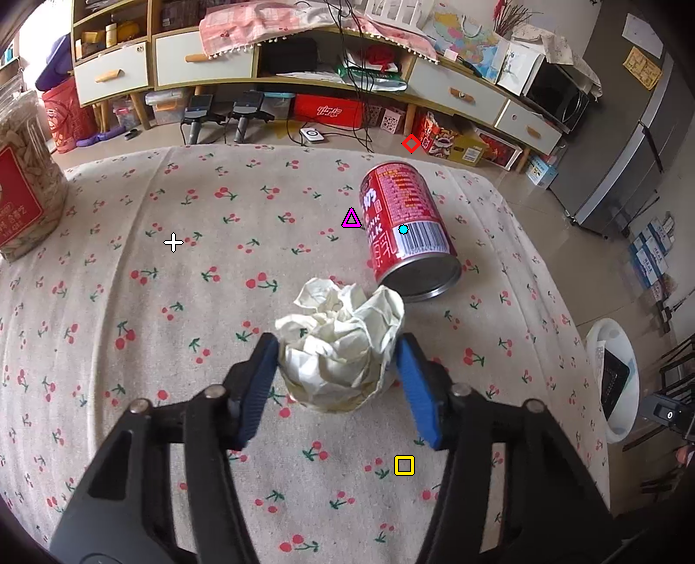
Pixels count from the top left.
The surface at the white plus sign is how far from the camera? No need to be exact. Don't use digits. fifteen centimetres
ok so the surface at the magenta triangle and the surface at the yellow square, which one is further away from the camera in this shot the surface at the magenta triangle
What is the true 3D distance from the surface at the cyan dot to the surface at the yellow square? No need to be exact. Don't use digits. thirteen centimetres
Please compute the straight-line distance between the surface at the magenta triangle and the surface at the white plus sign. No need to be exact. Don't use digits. thirteen centimetres
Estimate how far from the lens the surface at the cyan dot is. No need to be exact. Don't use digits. fourteen centimetres
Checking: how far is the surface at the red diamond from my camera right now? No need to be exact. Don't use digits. one hundred centimetres
